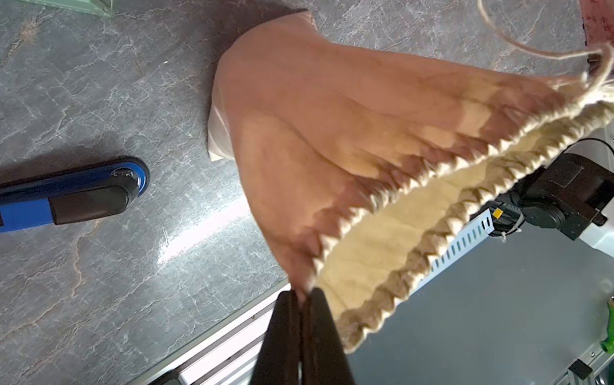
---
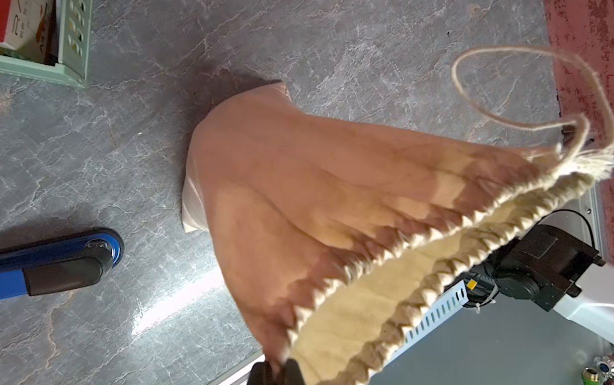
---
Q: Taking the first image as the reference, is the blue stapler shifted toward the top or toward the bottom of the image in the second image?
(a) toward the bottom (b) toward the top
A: (a)
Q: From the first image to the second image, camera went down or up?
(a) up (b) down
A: (a)
